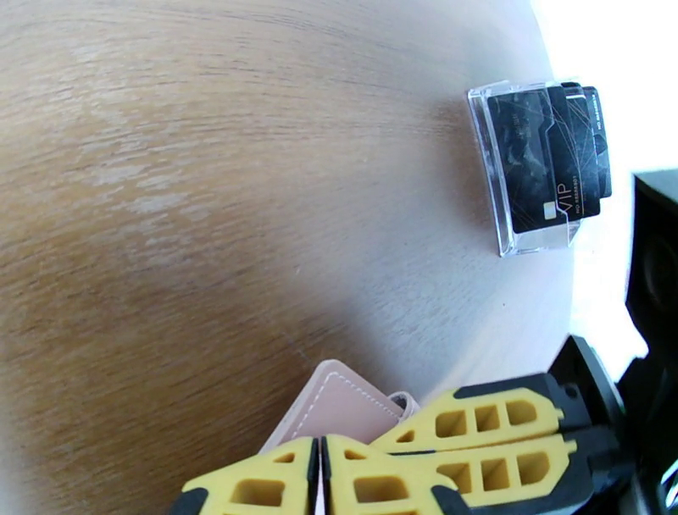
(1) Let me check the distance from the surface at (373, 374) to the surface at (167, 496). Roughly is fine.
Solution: That's roughly 81mm.
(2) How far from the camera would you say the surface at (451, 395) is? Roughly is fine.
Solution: The camera is 105mm from the surface at (451, 395).
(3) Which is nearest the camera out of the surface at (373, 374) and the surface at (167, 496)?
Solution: Closer: the surface at (167, 496)
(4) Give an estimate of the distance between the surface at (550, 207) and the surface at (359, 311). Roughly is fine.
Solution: I get 149mm.
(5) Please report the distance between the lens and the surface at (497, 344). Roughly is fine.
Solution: It's roughly 210mm from the lens.
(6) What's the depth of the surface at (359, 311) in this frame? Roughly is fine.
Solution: Estimated at 114mm.
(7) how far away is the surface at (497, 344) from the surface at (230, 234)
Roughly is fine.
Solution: approx 196mm
